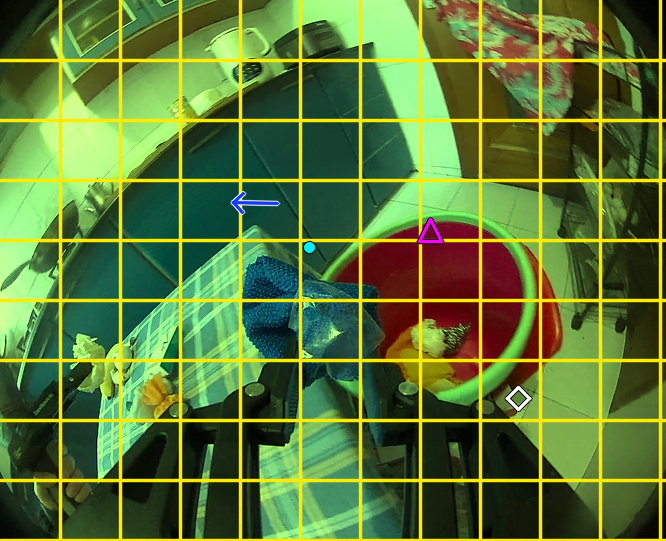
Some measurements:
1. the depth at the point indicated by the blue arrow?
73.9 cm
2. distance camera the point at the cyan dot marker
101.0 cm
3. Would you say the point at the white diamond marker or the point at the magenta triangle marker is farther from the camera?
the point at the white diamond marker
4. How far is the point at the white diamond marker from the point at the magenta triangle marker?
56.6 cm
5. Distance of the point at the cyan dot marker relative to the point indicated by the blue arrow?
36.9 cm
